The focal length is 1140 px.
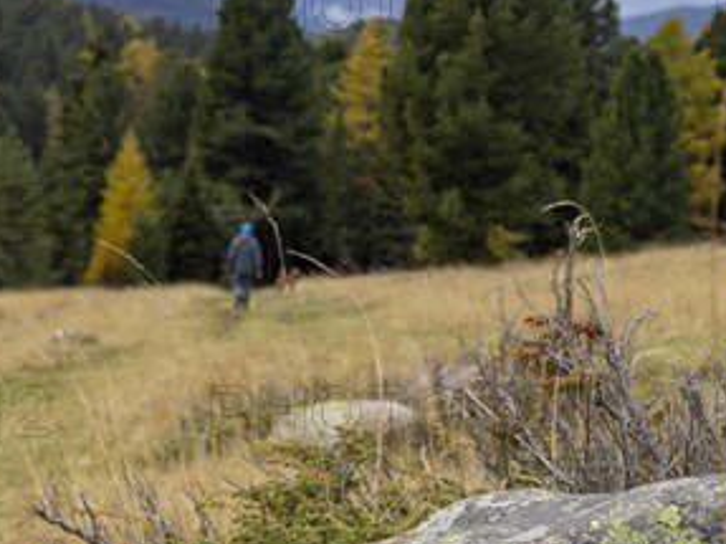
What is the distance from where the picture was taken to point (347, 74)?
51.1 metres

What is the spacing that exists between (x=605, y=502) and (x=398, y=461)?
239 cm

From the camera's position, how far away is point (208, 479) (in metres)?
5.50

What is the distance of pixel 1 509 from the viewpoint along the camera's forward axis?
7.14 m

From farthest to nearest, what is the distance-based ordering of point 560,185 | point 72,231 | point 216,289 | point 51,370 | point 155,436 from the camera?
point 72,231, point 560,185, point 216,289, point 51,370, point 155,436

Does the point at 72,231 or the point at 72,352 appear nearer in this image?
the point at 72,352

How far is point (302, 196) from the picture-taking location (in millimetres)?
35543

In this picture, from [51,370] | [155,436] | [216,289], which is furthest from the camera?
[216,289]

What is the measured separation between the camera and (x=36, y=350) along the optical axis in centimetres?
1476

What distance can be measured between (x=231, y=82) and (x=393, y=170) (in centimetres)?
734

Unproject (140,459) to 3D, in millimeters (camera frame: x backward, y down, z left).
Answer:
(-7714, 1244, 1469)

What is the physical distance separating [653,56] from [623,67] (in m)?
1.59

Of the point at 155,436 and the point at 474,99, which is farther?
the point at 474,99

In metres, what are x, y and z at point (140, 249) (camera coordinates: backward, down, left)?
(-38.85, -0.76, 7.39)

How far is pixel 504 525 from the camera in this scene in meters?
2.33

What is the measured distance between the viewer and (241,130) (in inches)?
1315

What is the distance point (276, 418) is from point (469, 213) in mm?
19896

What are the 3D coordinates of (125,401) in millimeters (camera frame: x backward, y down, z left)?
(-9701, 1076, 1971)

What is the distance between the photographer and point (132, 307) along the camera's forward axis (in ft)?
66.2

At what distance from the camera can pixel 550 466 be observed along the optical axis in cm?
293

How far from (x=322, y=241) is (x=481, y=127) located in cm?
1205

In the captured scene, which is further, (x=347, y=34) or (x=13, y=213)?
(x=347, y=34)

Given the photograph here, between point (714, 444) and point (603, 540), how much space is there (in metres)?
1.03
